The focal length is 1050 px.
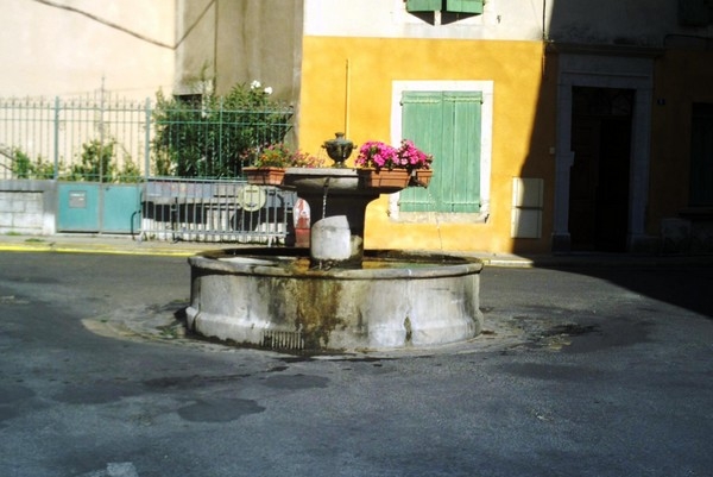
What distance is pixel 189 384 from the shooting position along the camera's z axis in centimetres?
675

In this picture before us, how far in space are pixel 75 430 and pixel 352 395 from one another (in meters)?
1.78

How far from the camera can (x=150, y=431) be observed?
552cm

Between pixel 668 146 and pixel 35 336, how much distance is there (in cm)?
1360

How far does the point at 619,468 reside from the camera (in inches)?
198

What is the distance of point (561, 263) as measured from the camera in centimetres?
1709

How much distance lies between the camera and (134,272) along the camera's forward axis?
13.5m

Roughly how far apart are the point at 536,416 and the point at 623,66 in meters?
13.8

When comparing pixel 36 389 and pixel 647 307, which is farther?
pixel 647 307

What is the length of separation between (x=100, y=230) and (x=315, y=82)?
4631 mm

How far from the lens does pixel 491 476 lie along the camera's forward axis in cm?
485

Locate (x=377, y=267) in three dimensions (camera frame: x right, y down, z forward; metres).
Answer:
(0.20, 0.27, 10.04)

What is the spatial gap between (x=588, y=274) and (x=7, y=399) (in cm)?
1069

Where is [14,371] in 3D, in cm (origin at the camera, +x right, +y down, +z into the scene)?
(-226, 88, 698)

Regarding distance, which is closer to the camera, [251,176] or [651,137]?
[251,176]

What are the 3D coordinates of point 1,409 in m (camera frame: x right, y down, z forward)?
(-1.97, 0.95, 5.86)

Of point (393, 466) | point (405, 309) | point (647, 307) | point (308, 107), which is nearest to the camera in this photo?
point (393, 466)

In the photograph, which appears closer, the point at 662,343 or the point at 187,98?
the point at 662,343

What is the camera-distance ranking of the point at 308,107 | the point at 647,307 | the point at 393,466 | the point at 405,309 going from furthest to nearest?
the point at 308,107
the point at 647,307
the point at 405,309
the point at 393,466

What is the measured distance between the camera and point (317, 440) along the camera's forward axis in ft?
17.8

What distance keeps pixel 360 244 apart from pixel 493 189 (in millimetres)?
9550

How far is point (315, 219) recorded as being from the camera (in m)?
9.35

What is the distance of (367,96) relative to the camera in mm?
18578
